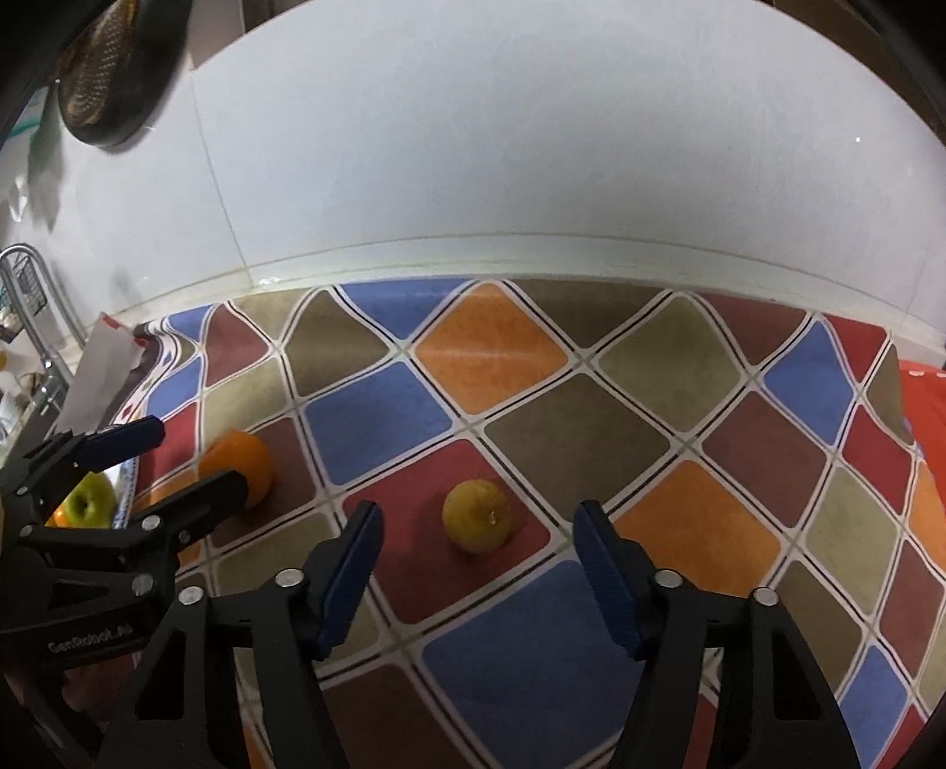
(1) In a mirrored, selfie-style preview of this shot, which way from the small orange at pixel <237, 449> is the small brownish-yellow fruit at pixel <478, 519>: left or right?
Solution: left
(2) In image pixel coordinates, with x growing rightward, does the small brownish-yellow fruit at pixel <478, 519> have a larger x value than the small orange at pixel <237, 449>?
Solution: yes
